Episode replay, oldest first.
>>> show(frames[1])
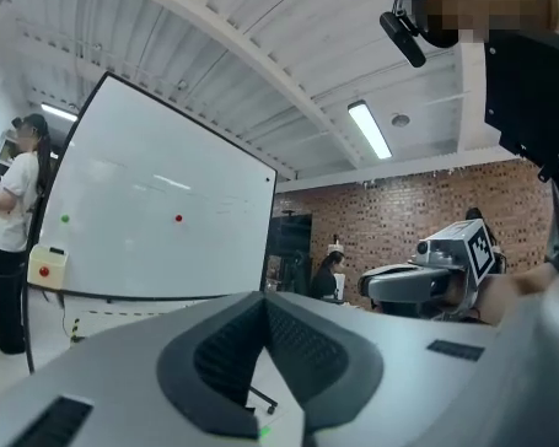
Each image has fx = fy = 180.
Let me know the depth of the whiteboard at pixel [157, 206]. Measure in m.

0.83m

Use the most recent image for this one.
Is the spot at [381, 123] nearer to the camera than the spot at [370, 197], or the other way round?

the spot at [381, 123]

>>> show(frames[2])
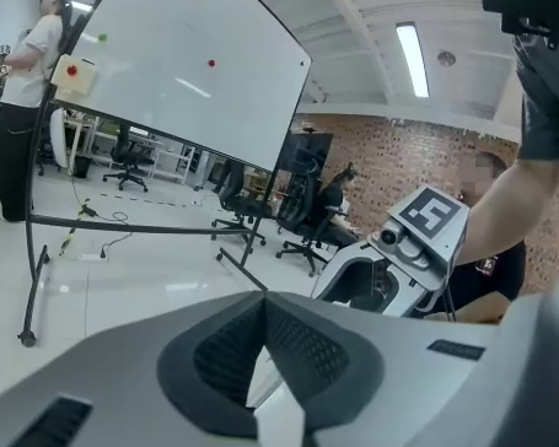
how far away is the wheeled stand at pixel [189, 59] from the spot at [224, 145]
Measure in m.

0.50m

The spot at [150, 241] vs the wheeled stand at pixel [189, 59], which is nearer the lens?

the wheeled stand at pixel [189, 59]

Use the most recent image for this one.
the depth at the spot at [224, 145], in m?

0.98m

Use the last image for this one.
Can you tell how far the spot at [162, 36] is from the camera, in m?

0.46m

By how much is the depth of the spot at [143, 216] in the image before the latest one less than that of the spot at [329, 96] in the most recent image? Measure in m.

3.18m

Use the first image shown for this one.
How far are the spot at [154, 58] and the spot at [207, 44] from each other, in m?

0.86m

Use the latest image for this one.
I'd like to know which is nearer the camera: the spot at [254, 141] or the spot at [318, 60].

the spot at [254, 141]

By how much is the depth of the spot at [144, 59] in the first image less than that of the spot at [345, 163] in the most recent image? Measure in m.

2.23m

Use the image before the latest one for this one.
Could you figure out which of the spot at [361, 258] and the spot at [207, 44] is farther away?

the spot at [361, 258]

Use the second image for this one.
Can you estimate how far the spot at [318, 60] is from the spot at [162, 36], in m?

3.62m

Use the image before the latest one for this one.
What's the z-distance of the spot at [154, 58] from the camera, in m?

1.56m

